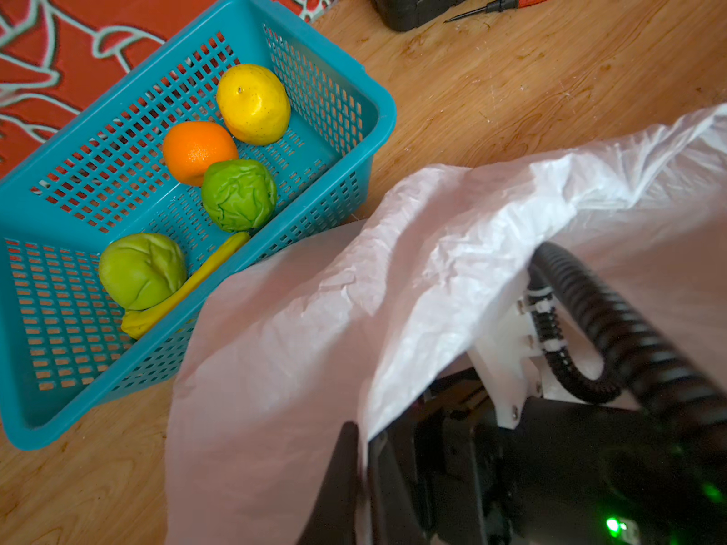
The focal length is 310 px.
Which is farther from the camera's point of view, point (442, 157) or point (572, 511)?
point (442, 157)

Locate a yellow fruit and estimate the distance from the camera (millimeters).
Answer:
(254,103), 312 millimeters

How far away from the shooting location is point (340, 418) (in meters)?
0.132

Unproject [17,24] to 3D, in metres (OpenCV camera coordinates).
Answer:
(-0.351, -0.234, 0.296)

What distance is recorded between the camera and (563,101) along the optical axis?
311 mm

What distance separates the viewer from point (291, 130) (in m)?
0.375

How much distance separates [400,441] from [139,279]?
0.284 meters

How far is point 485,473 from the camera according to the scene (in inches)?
4.82

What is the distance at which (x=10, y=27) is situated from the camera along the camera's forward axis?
0.295 meters

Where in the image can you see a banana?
(167, 307)

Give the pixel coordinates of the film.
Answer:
(293, 353)

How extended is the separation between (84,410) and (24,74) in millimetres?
363

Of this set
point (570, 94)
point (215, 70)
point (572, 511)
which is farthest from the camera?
point (215, 70)

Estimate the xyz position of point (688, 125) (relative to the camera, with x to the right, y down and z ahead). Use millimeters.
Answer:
(137, -58, 129)

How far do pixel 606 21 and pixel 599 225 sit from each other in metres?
0.340

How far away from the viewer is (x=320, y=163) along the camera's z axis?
1.141 feet

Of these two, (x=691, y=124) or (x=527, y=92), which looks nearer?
(x=691, y=124)

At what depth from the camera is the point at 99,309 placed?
1.034 feet

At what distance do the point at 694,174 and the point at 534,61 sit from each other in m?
0.276

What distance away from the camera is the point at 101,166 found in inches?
12.90
